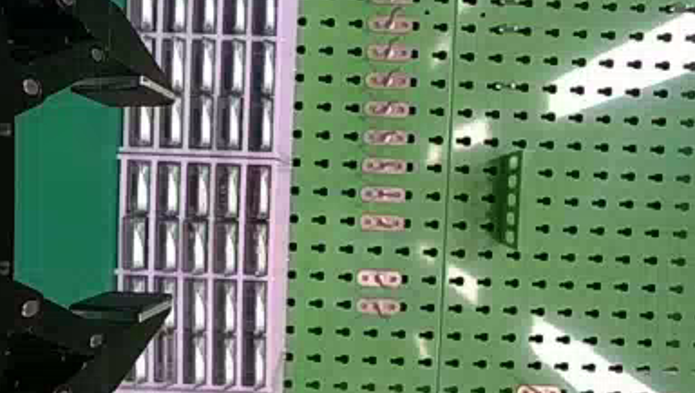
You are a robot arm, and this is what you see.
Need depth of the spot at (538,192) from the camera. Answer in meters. 0.698 meters
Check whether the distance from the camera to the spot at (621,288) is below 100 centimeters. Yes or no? yes
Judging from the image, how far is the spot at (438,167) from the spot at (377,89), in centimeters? 17.8 centimeters
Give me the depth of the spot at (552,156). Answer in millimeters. 697 millimeters
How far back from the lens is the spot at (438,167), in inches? 28.0 inches
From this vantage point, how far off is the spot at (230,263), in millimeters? 536 millimeters
